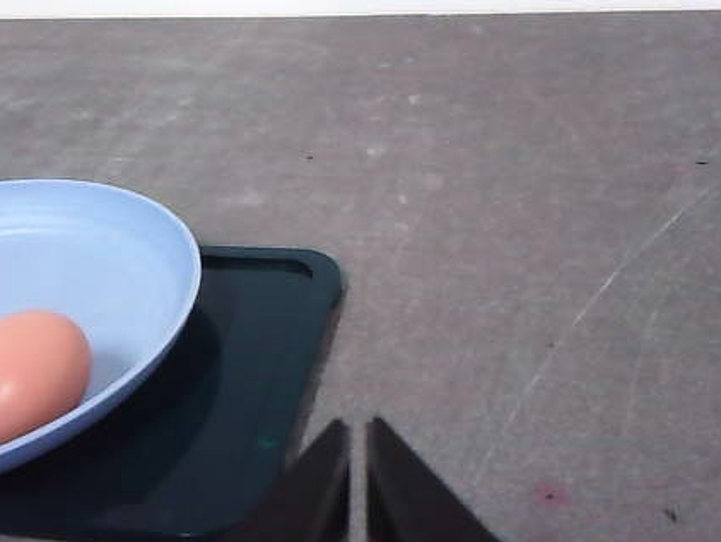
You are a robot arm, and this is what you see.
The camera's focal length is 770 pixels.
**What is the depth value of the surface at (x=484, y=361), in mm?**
311 millimeters

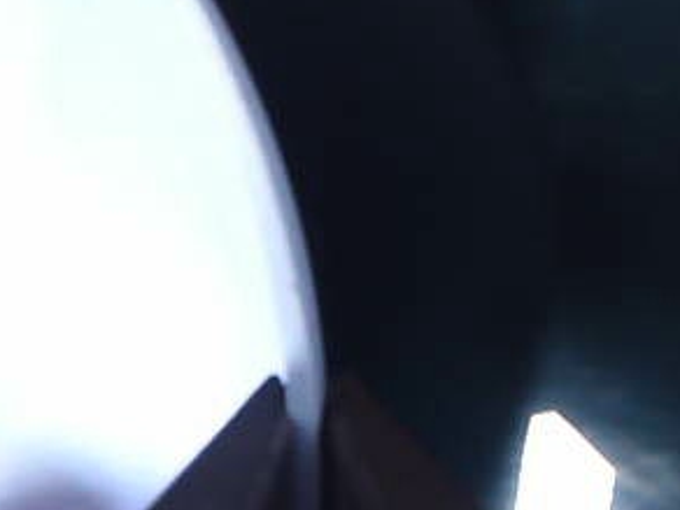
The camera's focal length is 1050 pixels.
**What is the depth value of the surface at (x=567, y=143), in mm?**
132 millimeters

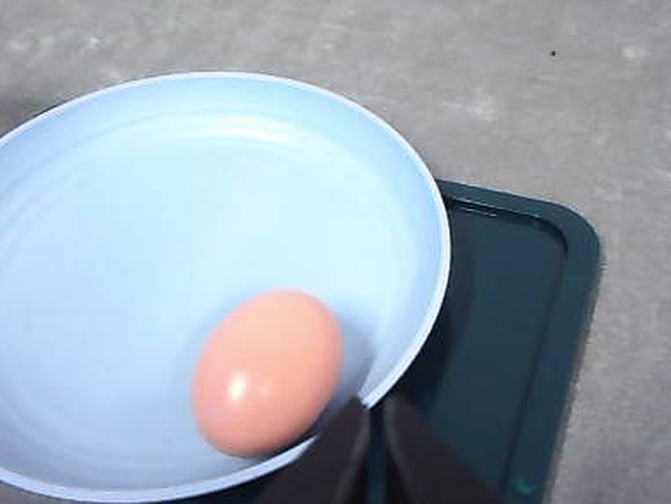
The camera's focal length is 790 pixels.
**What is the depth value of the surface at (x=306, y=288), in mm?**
307 millimeters

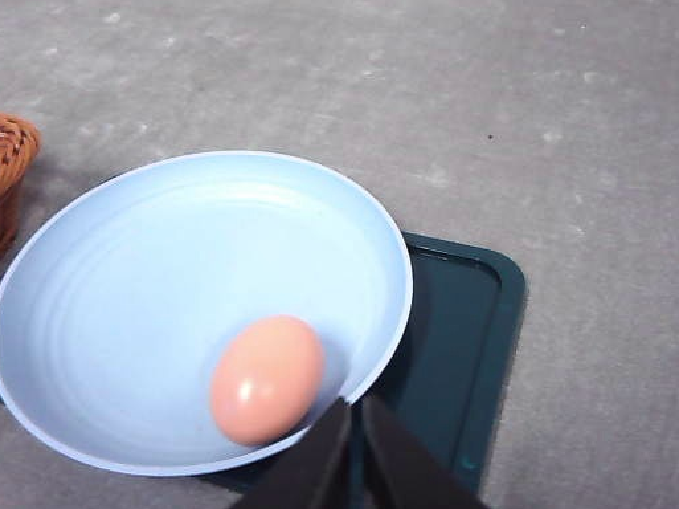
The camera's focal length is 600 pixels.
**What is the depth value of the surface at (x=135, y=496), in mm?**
252 millimeters

